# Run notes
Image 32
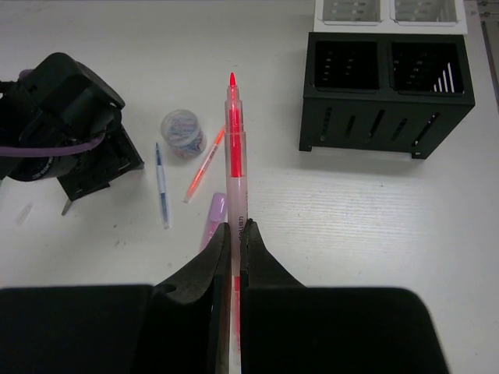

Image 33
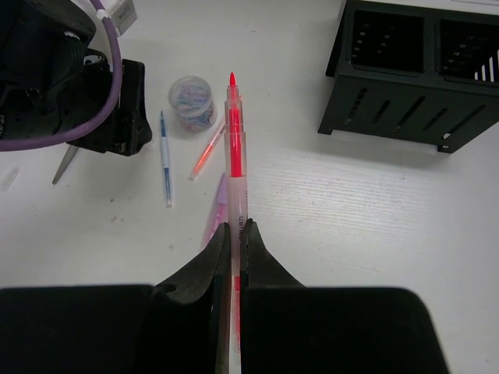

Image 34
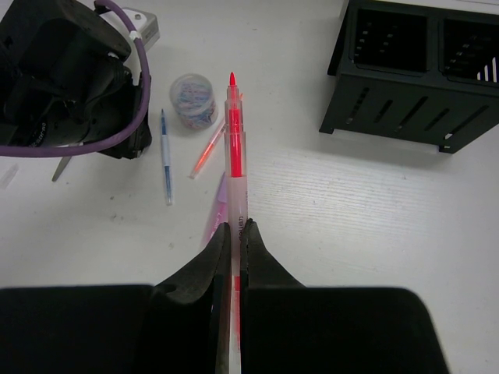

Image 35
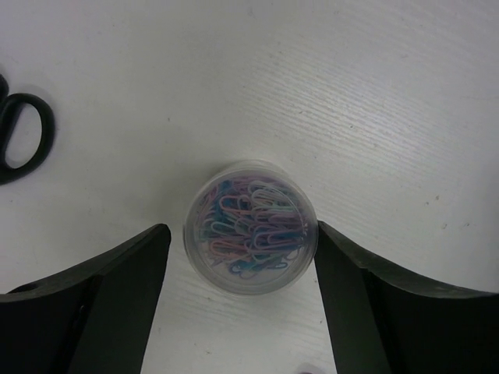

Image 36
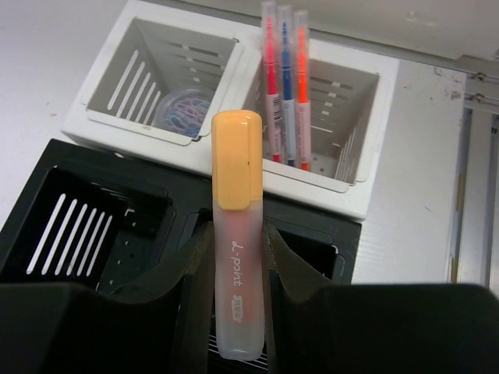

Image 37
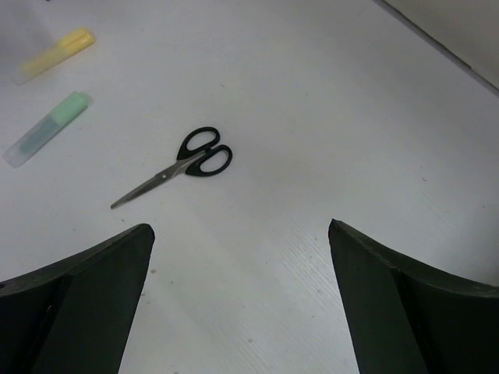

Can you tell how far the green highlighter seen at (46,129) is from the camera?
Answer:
37.6 cm
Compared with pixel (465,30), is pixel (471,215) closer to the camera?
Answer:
Yes
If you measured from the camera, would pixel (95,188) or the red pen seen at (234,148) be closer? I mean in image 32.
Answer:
The red pen seen at (234,148)
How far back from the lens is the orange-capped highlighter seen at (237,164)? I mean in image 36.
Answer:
13.6 cm
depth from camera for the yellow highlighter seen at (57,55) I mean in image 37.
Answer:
41.3 cm
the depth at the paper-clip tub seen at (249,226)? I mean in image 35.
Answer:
13.7 cm
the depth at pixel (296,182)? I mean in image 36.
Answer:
17.0 cm
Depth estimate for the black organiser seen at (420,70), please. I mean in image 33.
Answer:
32.0 cm
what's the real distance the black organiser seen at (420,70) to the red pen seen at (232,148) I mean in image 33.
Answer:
28.5 cm
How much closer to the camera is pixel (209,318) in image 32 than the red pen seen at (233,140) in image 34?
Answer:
7.7 cm
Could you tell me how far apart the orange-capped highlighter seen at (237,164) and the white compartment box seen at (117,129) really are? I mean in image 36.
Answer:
9.2 cm
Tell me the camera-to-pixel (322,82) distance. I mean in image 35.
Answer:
17.5 cm
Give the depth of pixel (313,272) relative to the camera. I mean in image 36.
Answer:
8.7 cm
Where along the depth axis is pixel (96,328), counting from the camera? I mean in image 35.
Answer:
8.1 cm
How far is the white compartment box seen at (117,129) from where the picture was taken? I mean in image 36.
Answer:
18.4 cm
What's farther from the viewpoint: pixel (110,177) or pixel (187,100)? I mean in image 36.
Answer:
Pixel (187,100)
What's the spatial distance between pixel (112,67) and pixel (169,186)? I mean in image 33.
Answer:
18.3 cm
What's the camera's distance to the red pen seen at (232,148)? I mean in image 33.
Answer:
13.3 cm
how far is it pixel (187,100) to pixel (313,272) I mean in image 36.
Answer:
20.7 cm
